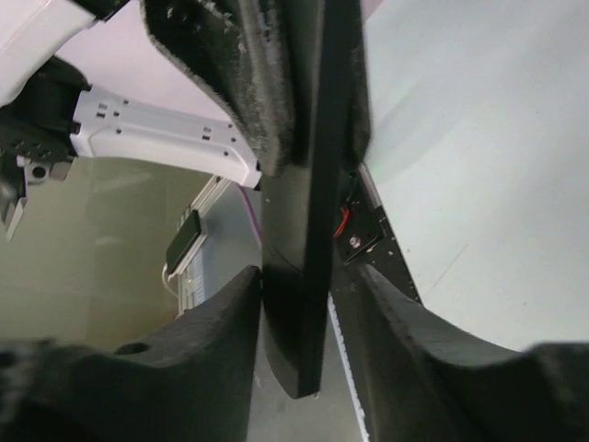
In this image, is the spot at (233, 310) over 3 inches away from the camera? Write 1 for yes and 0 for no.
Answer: 1
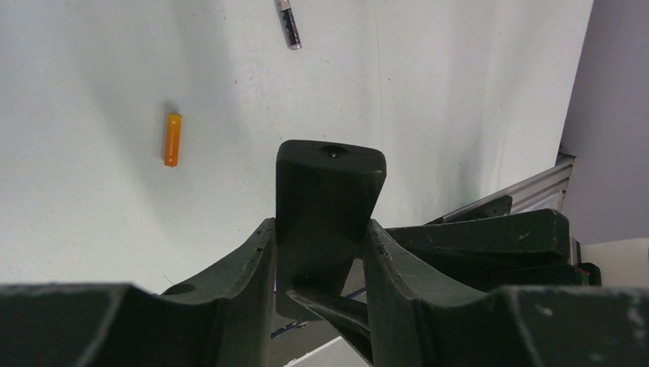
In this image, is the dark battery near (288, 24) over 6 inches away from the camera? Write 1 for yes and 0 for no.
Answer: 1
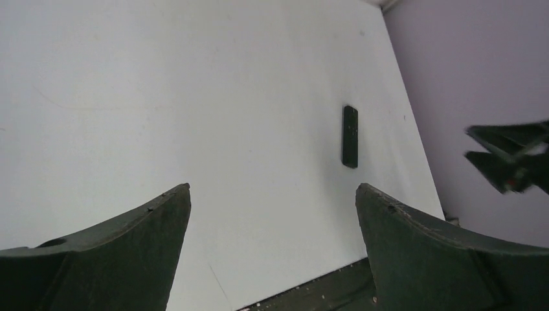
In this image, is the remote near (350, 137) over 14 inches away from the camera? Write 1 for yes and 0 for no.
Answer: 1
